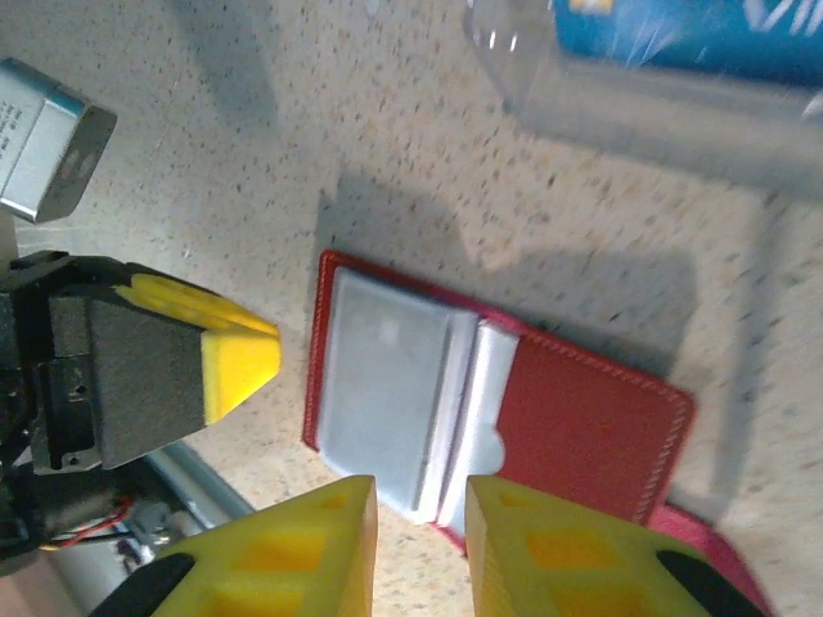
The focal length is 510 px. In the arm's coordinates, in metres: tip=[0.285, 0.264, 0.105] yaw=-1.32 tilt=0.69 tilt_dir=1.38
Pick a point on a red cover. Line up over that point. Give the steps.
Red cover: pixel (593, 429)
Spot straight below the gripper: (582, 380)
Offset right in the image ≈ 0.004 m
Offset up in the image ≈ -0.016 m
Image right, in the arm's axes = (cos(yaw), sin(yaw)) = (cos(-1.32), sin(-1.32)) = (0.248, -0.969)
Image up, in the arm's axes = (-sin(yaw), cos(yaw)) = (0.969, 0.248)
Move = offset right × image right + offset up × image up = 0.004 × (0.248, -0.969) + (-0.016) × (0.969, 0.248) = (-0.015, -0.008) m
New position = tip + move = (0.285, 0.264) + (-0.015, -0.008) = (0.270, 0.256) m
Length of the move = √((-0.015)² + (-0.008)²) = 0.017 m
Already lined up (within 0.02 m)? 0.017 < 0.02, so yes
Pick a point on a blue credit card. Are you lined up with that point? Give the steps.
Blue credit card: pixel (743, 39)
Spot straight below the gripper: (582, 380)
Offset right in the image ≈ 0.037 m
Offset up in the image ≈ 0.090 m
Image right, in the arm's axes = (cos(yaw), sin(yaw)) = (cos(-1.32), sin(-1.32)) = (0.248, -0.969)
Image up, in the arm's axes = (-sin(yaw), cos(yaw)) = (0.969, 0.248)
Move = offset right × image right + offset up × image up = 0.037 × (0.248, -0.969) + 0.090 × (0.969, 0.248) = (0.096, -0.014) m
New position = tip + move = (0.285, 0.264) + (0.096, -0.014) = (0.381, 0.250) m
Length of the move = √(0.096² + (-0.014)²) = 0.097 m
Lined up (within 0.02 m)? 0.097 ≥ 0.02, so no
